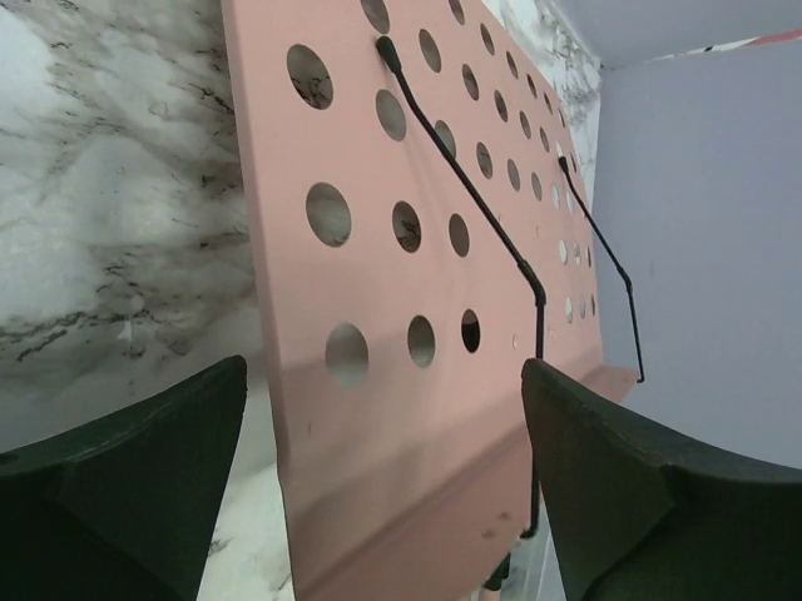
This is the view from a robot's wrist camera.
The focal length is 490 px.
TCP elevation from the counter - 2.7 inches
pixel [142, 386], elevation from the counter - 0.0 inches
